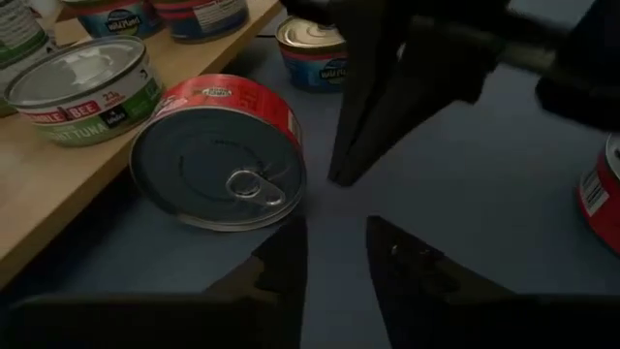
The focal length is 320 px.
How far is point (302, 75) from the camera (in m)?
0.268
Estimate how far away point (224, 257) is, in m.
0.178
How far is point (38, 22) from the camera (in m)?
0.245
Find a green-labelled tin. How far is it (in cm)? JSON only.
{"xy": [102, 96], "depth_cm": 18.1}
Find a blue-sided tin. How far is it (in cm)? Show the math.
Pixel: (201, 19)
Edges: (166, 21), (245, 21)
Size in pixels = 245 - 166 = 79 px
Actual size ~ 6.8 cm
Depth = focal length * actual size / size in pixels = 320 * 6.8 / 79 = 27.5 cm
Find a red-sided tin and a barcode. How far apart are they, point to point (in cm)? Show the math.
Red-sided tin: pixel (218, 169), depth ~ 15.9 cm
Barcode: pixel (595, 195), depth ~ 15.0 cm
Difference across the image ~ 18.5 cm
Depth difference = 15.9 - 15.0 = 0.9 cm
Total distance = sqrt(difference across the image**2 + depth difference**2) = sqrt(18.5**2 + 0.9**2) = 18.5 cm
